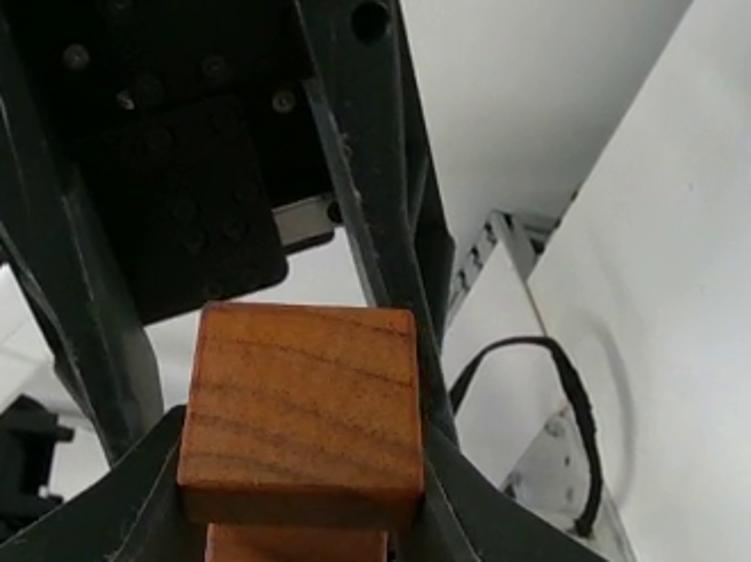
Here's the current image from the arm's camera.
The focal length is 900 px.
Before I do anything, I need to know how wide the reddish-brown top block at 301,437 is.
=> 2.9 cm
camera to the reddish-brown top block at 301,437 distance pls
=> 11.3 cm
